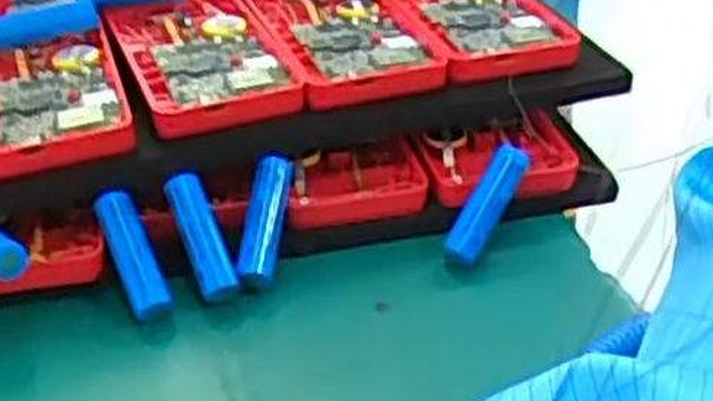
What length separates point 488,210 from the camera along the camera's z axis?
1.416 ft

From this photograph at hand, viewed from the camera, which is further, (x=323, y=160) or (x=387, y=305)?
(x=323, y=160)

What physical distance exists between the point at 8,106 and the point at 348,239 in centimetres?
14.6

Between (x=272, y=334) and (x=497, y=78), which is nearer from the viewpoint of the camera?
(x=272, y=334)

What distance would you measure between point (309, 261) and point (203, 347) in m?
0.07

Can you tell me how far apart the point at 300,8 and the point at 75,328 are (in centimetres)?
18.0

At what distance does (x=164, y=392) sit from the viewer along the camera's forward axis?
1.246 feet

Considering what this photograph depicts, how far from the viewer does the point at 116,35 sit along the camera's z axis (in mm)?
473

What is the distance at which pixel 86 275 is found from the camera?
40.9 cm

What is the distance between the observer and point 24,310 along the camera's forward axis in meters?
0.41

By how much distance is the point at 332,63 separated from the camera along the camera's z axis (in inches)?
17.83

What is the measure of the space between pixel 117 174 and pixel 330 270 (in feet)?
0.30

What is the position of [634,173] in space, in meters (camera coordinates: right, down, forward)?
(0.416, -0.040, 1.608)

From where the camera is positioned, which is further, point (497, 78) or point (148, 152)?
point (497, 78)

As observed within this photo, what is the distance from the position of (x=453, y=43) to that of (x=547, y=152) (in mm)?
63

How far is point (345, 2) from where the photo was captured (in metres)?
0.51

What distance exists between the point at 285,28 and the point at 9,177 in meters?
0.14

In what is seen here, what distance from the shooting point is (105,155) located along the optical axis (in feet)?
1.34

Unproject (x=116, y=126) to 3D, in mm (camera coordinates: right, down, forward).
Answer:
(-91, -28, 411)

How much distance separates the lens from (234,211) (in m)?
0.43

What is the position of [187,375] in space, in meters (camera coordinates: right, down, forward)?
(-0.060, 0.062, 0.383)
